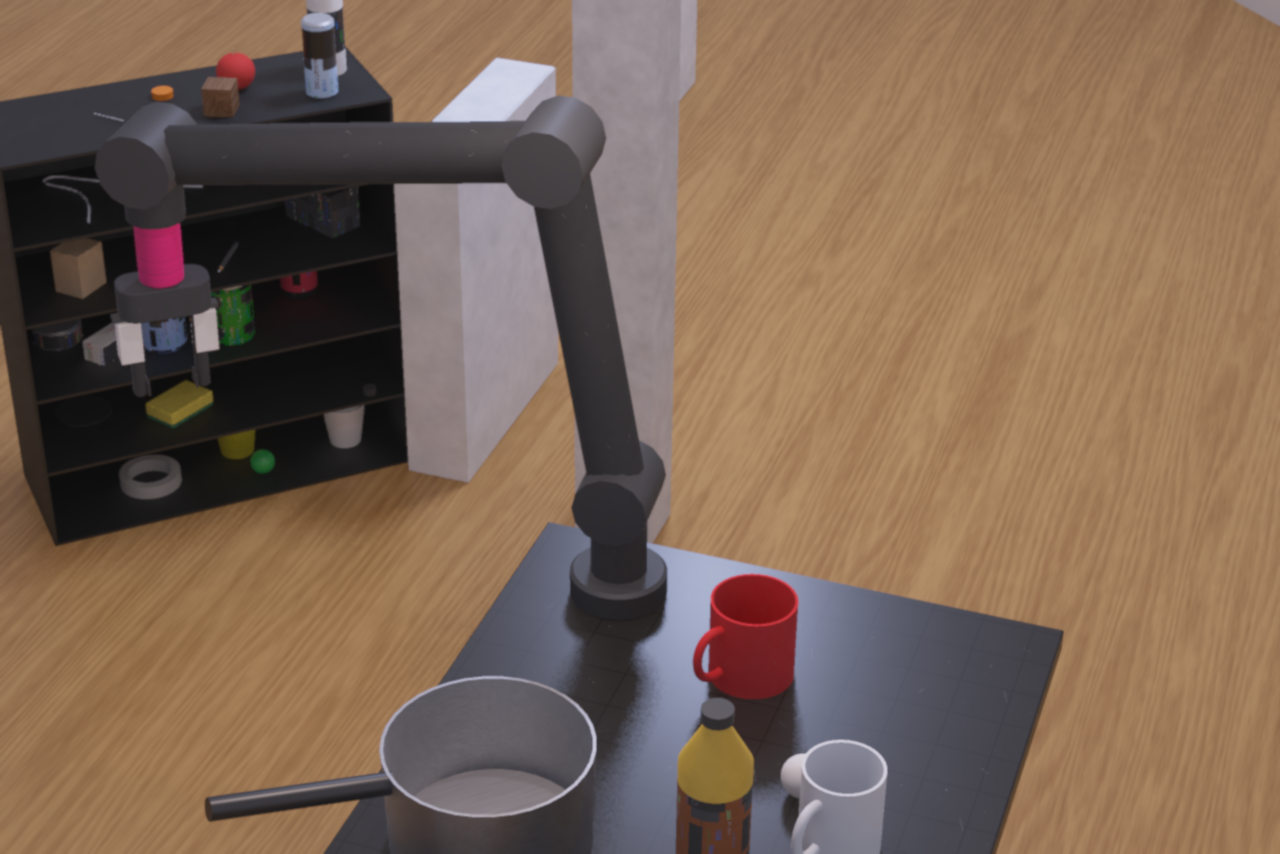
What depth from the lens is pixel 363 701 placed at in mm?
3652

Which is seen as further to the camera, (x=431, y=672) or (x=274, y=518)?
(x=274, y=518)

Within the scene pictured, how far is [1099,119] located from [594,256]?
3.468 m

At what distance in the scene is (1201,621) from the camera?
385.1 cm

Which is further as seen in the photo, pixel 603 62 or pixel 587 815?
pixel 603 62

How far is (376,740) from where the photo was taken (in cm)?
357.2

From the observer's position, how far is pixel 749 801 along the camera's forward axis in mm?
2092

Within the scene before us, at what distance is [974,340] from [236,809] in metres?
2.839

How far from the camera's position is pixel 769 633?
7.673 ft

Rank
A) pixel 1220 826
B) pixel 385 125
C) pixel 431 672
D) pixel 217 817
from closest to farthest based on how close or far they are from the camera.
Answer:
pixel 217 817 → pixel 385 125 → pixel 1220 826 → pixel 431 672

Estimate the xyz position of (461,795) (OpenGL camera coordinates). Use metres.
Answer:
(-0.173, -0.357, -2.246)

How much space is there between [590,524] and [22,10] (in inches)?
160.95

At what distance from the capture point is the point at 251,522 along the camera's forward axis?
4066 millimetres

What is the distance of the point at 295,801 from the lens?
2.057 metres

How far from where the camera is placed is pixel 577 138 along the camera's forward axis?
2230 millimetres

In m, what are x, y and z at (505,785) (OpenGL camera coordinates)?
(-0.131, -0.350, -2.259)

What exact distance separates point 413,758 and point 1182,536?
85.84 inches
